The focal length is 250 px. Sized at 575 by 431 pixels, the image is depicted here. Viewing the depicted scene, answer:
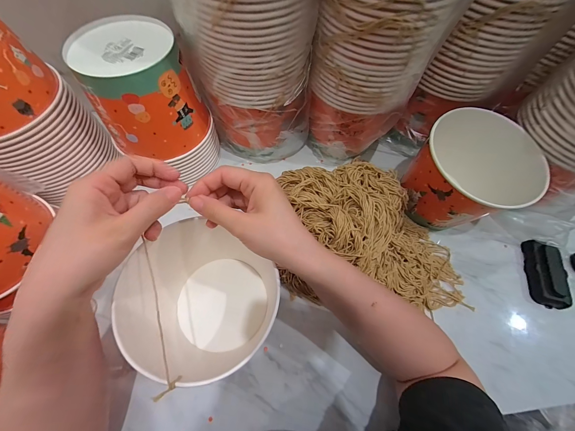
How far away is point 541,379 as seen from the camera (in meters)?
0.345

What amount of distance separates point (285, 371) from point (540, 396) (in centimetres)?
35.0

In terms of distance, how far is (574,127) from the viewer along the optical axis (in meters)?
0.311

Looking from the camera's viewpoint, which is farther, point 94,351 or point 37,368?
point 94,351

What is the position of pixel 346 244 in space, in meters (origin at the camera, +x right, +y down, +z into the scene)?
(0.076, 0.037, 0.324)

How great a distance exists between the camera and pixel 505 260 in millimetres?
434

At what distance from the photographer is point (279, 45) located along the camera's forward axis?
12.32 inches

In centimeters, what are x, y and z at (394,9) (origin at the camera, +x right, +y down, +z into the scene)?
(11.1, -21.3, 26.0)

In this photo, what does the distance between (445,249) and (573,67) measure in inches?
11.32

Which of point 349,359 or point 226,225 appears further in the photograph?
point 349,359

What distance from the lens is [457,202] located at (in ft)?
1.152

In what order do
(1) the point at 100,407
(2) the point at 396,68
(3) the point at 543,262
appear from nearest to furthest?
(1) the point at 100,407 < (2) the point at 396,68 < (3) the point at 543,262

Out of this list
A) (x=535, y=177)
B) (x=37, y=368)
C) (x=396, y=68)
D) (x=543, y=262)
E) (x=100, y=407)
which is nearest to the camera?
(x=37, y=368)

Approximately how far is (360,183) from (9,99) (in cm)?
44.7

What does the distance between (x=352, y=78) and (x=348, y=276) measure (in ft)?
0.858

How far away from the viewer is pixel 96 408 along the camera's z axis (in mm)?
259

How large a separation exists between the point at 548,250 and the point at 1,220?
30.02 inches

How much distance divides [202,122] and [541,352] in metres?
0.602

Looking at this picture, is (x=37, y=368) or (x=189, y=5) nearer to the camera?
(x=37, y=368)

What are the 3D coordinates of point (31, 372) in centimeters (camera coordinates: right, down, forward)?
(-20.1, 12.3, 19.8)

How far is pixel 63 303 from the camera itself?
0.630 feet

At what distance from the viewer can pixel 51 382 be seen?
20.8 centimetres

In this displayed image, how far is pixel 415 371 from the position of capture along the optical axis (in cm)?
27.2
